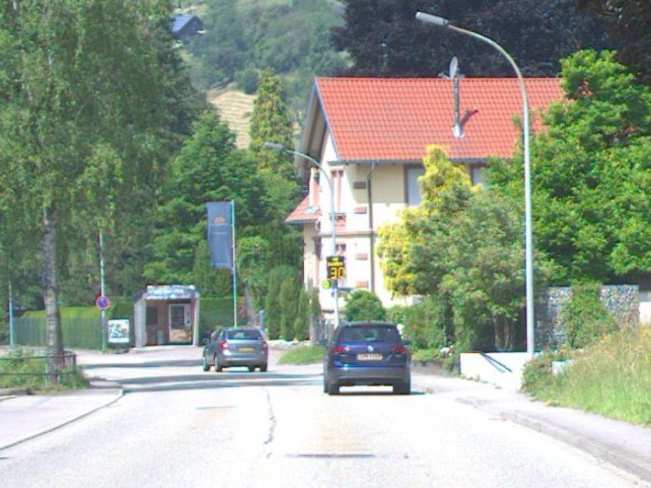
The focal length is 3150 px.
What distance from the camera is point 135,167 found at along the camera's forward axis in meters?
77.2

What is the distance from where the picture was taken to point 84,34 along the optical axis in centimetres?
7598

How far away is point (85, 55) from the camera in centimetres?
7611

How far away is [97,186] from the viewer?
77.7m

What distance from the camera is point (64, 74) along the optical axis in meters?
76.5
